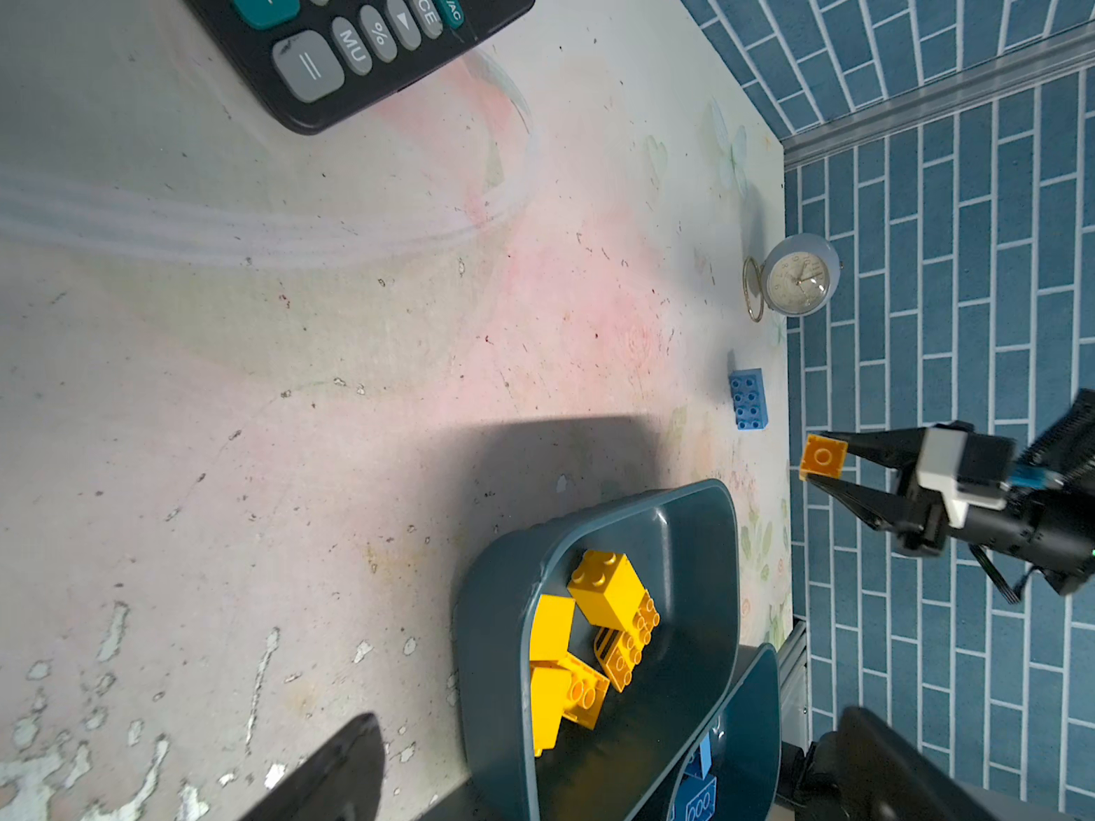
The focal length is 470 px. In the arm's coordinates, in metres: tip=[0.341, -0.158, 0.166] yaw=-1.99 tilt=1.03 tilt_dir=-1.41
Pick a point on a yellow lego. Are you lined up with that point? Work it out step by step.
Yellow lego: pixel (605, 581)
Where the gripper would land, going straight down: (280, 603)
Error right in the picture ≈ 0.171 m
Error up in the picture ≈ -0.021 m (as if seen from straight overhead; perspective puts the point's pixel above the landing spot)
Picture right, in the arm's axes = (cos(yaw), sin(yaw)) = (cos(-1.99), sin(-1.99)) = (-0.407, -0.913)
Picture up, in the arm's axes = (-sin(yaw), cos(yaw)) = (0.913, -0.407)
Move = error right × picture right + error up × picture up = 0.171 × (-0.407, -0.913) + (-0.021) × (0.913, -0.407) = (-0.089, -0.148) m
Target = tip + move = (0.341, -0.158) + (-0.089, -0.148) = (0.252, -0.306) m
Length of the move = √((-0.089)² + (-0.148)²) = 0.173 m
Lined up (within 0.02 m)? 0.173 ≥ 0.02, so no
